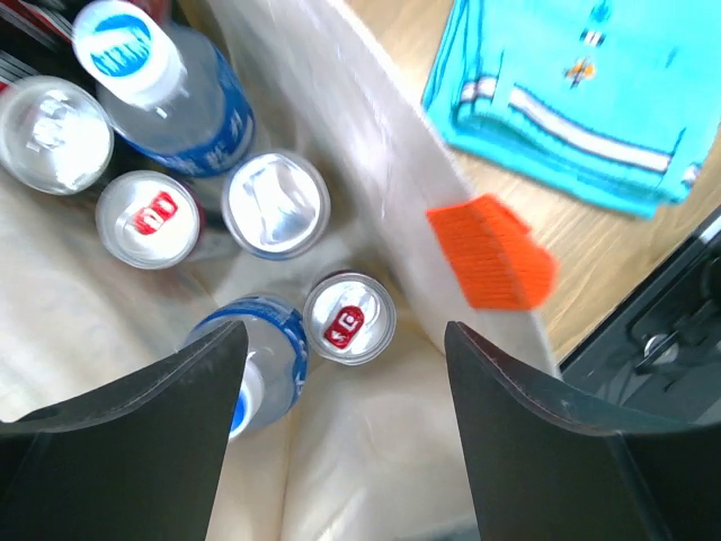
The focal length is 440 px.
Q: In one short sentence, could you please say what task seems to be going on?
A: The gripper seems to be putting drinks into a bag or taking them out of it.
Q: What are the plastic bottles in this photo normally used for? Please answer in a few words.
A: Holding drinks
Q: What's the z-distance of the point at (188,466) from the camera, in m? Answer in a sentence.
A: Along the camera's viewing axis, the point at (188,466) is 0.101 metres out.
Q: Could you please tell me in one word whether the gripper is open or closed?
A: Open
